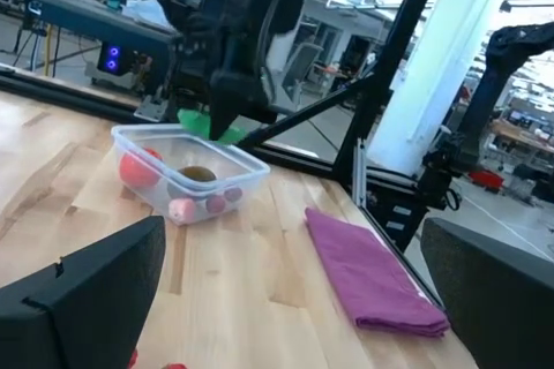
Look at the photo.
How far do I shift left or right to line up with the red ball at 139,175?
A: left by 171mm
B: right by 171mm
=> A
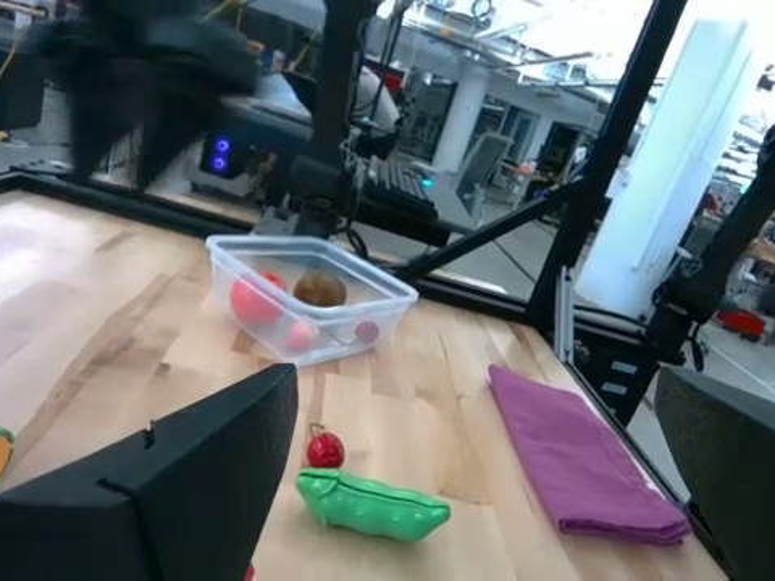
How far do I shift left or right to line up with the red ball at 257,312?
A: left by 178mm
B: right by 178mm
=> A
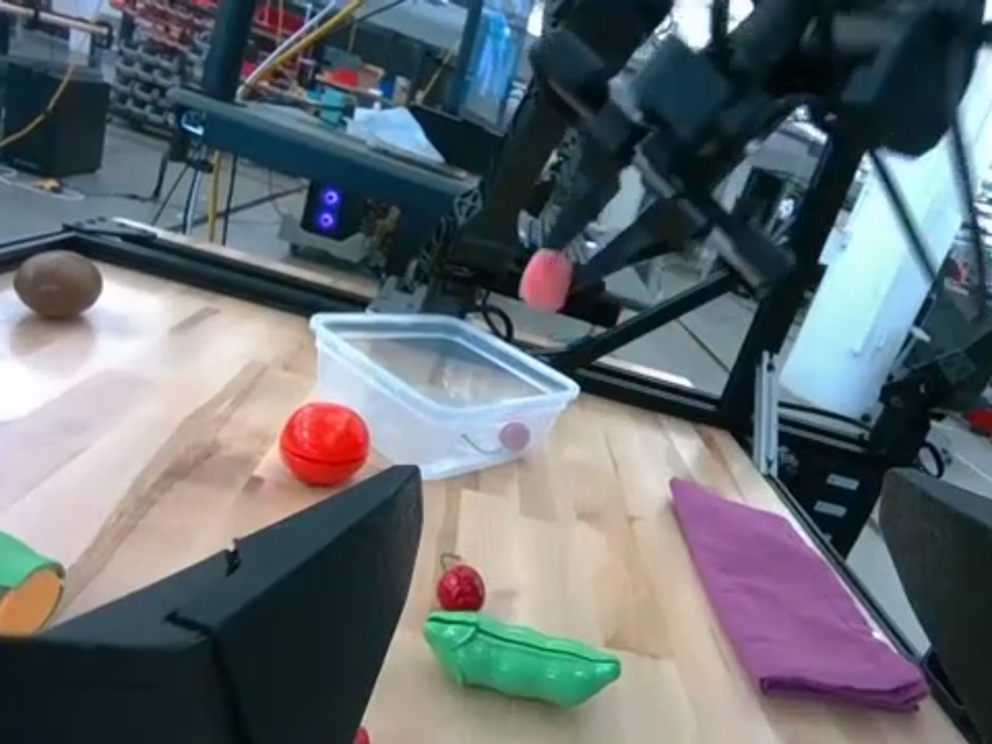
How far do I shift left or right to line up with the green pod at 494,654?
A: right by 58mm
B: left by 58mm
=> B
